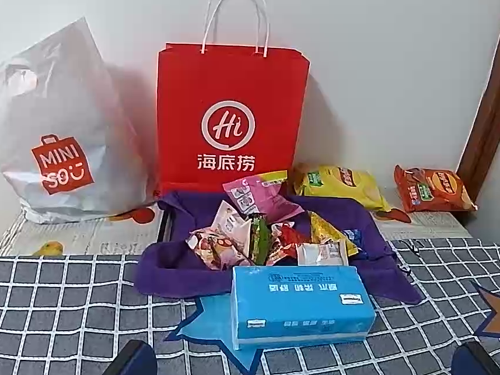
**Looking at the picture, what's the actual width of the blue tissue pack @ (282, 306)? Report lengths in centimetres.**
9.2 cm

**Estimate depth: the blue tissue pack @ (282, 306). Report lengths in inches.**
14.9 in

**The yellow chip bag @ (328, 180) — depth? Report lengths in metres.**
0.673 m

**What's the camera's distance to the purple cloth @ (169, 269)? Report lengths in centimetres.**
41.5 cm

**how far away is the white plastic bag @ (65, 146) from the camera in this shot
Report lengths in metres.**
0.434 m

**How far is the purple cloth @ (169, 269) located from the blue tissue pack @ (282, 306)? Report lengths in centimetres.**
15.0 cm

